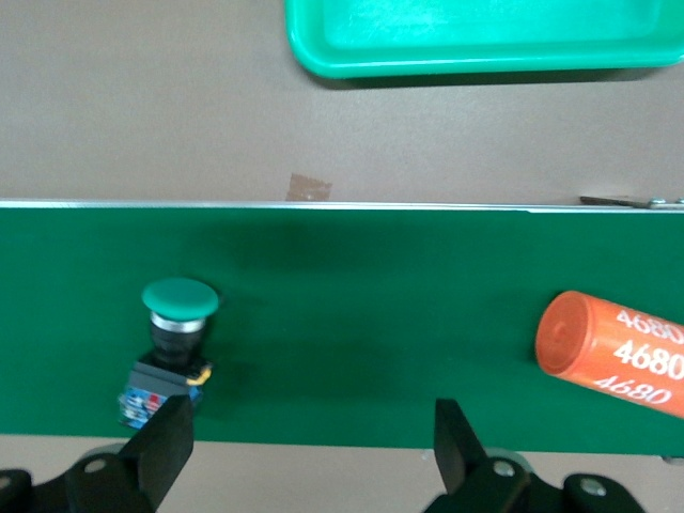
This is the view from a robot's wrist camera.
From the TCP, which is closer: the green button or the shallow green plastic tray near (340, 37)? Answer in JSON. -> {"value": "green button"}
